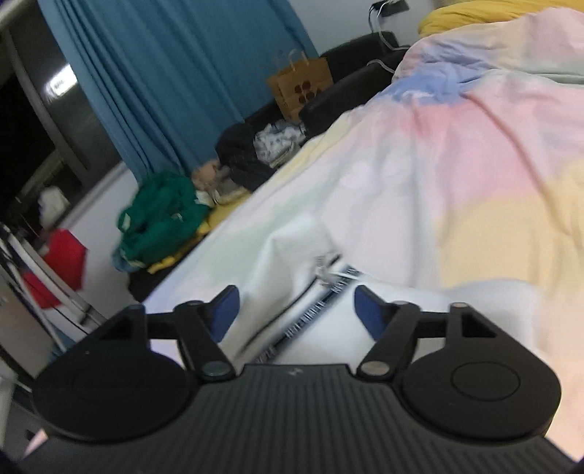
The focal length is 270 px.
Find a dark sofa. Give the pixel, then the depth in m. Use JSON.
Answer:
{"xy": [347, 87], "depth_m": 0.806}

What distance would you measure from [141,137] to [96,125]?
41.2 cm

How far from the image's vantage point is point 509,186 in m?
0.209

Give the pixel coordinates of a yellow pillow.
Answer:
(474,11)

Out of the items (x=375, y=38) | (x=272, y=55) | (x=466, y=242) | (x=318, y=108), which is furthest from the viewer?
(x=272, y=55)

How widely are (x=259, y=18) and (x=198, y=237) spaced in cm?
126.9

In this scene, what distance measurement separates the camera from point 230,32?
1.169 metres

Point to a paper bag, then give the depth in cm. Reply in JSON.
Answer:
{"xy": [300, 85], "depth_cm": 120.0}

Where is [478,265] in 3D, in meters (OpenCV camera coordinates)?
(0.139, 0.029, 0.176)

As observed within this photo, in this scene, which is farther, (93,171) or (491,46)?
(93,171)

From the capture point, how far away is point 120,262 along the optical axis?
109.9 cm

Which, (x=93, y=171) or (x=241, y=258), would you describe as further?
(x=93, y=171)

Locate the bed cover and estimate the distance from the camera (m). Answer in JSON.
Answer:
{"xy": [474, 153], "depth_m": 0.264}

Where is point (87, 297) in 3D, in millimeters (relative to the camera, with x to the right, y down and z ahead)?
(-1214, 398, 1194)

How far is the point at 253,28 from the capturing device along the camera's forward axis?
121.8cm

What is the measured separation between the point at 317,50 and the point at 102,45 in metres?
1.261

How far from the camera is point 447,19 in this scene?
1.814ft

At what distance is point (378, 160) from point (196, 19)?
1.398m

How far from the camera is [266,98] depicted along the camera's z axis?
1.392m

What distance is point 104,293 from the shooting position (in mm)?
1248

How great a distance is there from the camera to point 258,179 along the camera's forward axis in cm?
93.2
